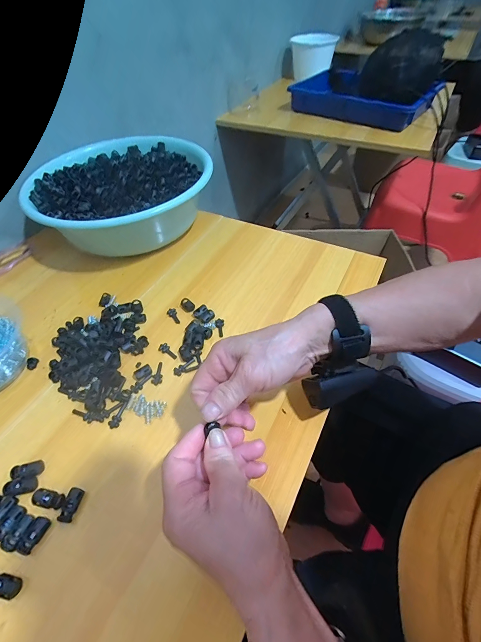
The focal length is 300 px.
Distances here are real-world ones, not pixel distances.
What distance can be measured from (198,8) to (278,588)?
1.105 metres

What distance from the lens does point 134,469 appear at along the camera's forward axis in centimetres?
29.6

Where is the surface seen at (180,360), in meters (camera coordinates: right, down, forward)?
(-0.073, 0.049, 0.371)

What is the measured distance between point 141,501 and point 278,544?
0.488 feet

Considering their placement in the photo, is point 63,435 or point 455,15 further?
point 455,15

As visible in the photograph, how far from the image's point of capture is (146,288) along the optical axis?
45.2cm

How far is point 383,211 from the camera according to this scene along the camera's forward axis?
96.1 centimetres

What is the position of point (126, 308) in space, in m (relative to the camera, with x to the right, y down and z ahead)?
(-0.160, -0.018, 0.427)

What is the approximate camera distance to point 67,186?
502 millimetres

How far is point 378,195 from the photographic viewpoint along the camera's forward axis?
112.4cm

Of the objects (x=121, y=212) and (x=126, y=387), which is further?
(x=121, y=212)

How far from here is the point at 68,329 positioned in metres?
0.406

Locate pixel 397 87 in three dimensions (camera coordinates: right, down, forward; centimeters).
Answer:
(44.3, -66.2, 86.0)

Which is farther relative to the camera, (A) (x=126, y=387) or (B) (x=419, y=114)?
(B) (x=419, y=114)

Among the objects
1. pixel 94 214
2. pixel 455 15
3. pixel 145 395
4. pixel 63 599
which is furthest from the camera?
pixel 455 15

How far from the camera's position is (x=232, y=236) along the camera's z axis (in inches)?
20.90

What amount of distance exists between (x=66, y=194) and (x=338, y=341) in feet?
1.594

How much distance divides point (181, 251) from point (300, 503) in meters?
0.553

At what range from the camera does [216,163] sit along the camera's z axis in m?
1.042

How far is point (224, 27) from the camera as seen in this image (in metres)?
0.804

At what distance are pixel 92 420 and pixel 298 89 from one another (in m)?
0.951

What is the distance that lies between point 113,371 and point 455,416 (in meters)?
0.425

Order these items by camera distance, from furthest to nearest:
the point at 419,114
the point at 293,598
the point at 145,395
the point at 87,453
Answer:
the point at 419,114 → the point at 145,395 → the point at 87,453 → the point at 293,598
